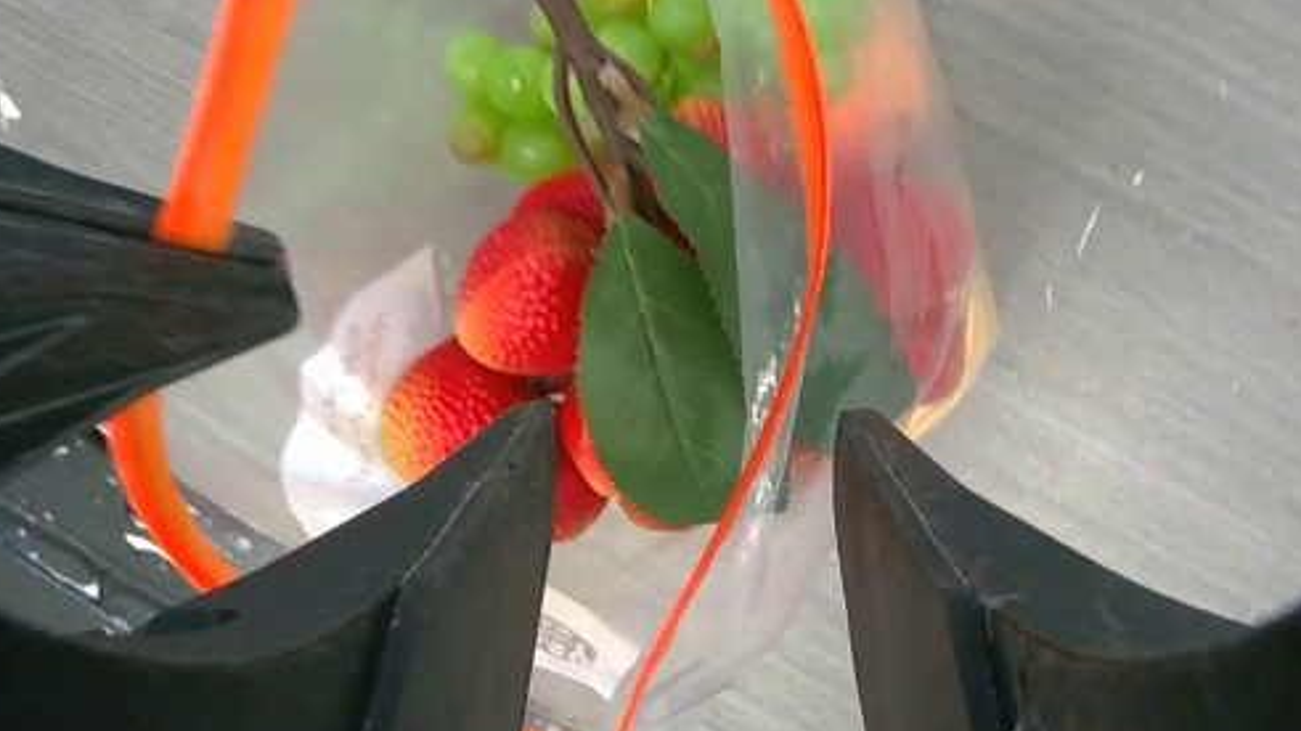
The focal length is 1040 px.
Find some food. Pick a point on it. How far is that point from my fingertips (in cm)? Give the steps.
Where the fingertips would meet: at (691, 428), depth ≈ 14.9 cm
Food: at (446, 398), depth ≈ 23.2 cm
Ahead = object depth - fingertip depth = 23.2 - 14.9 = 8.3 cm
Right of the fingertips ≈ -5.6 cm
Down from the fingertips ≈ 0.3 cm
Distance = sqrt(ahead^2 + right^2 + down^2) = sqrt(8.3^2 + (-5.6)^2 + 0.3^2) = 10.0 cm
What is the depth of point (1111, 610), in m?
0.075
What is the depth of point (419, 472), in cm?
23.2
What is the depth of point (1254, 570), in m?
0.372
